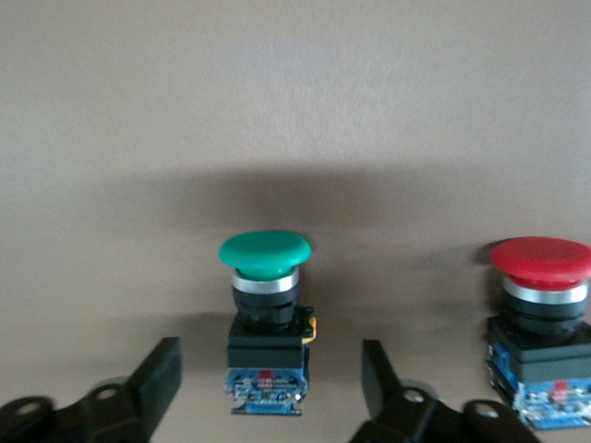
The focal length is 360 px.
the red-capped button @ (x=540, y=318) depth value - 147 mm
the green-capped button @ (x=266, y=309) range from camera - 155 mm
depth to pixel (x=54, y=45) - 160 mm
